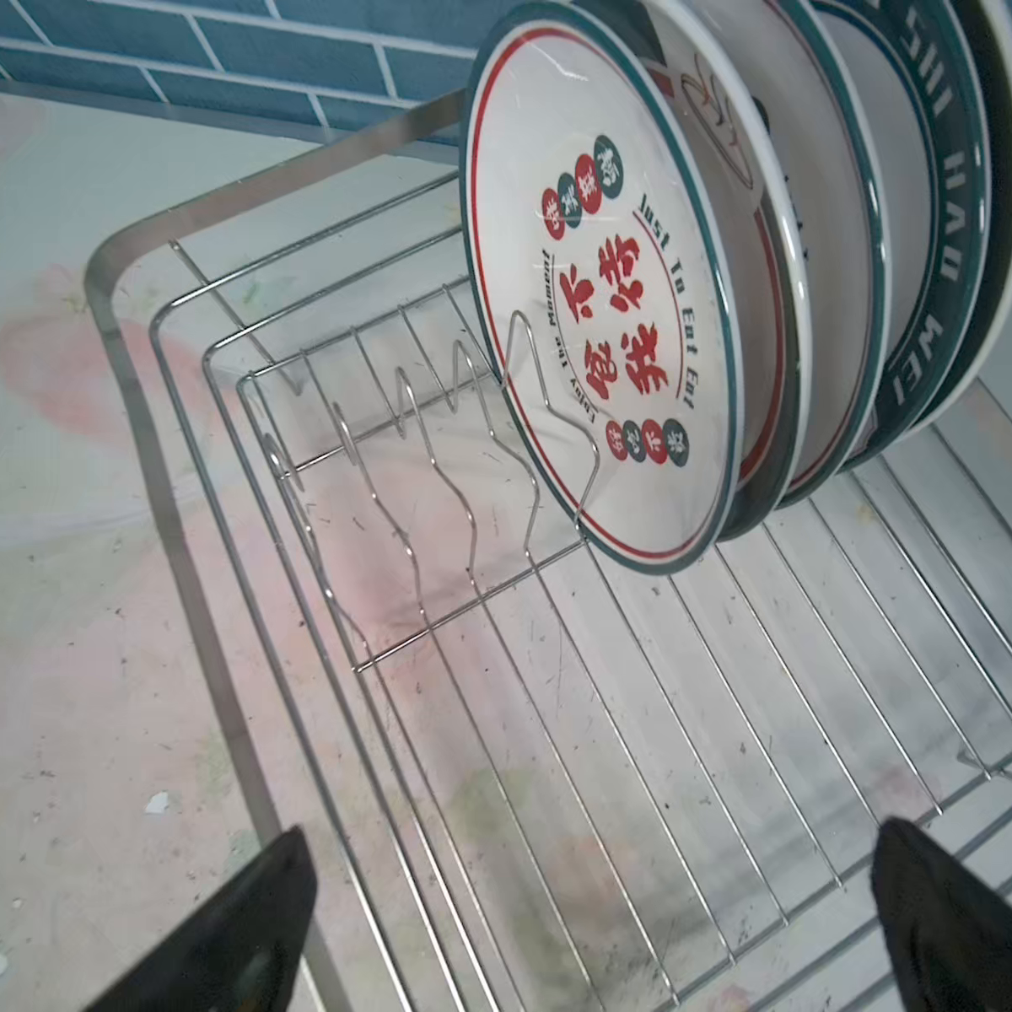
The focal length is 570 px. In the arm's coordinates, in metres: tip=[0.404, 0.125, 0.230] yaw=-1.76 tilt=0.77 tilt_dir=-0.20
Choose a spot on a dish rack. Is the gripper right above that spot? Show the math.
Dish rack: pixel (586, 764)
Where the gripper would land: (574, 761)
Gap right in the picture ≈ 0.006 m
Gap up in the picture ≈ -0.002 m
Picture right, in the arm's axes = (cos(yaw), sin(yaw)) = (cos(-1.76), sin(-1.76)) = (-0.188, -0.982)
Picture up, in the arm's axes = (-sin(yaw), cos(yaw)) = (0.982, -0.188)
Move = gap right · picture right + gap up · picture up = 0.006 · (-0.188, -0.982) + (-0.002) · (0.982, -0.188) = (-0.003, -0.006) m
Goal = tip + move = (0.404, 0.125) + (-0.003, -0.006) = (0.401, 0.119) m
Length of the move = √((-0.003)² + (-0.006)²) = 0.007 m
Lined up (within 0.02 m)? 0.007 < 0.02, so yes
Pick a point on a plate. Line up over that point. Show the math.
Plate: pixel (586, 216)
Where the gripper would land: (574, 761)
Gap right in the picture ≈ 0.004 m
Gap up in the picture ≈ 0.192 m
Picture right, in the arm's axes = (cos(yaw), sin(yaw)) = (cos(-1.76), sin(-1.76)) = (-0.188, -0.982)
Picture up, in the arm's axes = (-sin(yaw), cos(yaw)) = (0.982, -0.188)
Move = gap right · picture right + gap up · picture up = 0.004 · (-0.188, -0.982) + 0.192 · (0.982, -0.188) = (0.188, -0.040) m
Goal = tip + move = (0.404, 0.125) + (0.188, -0.040) = (0.592, 0.085) m
Length of the move = √(0.188² + (-0.040)²) = 0.192 m
Already lined up (within 0.02 m)? 0.192 ≥ 0.02, so no
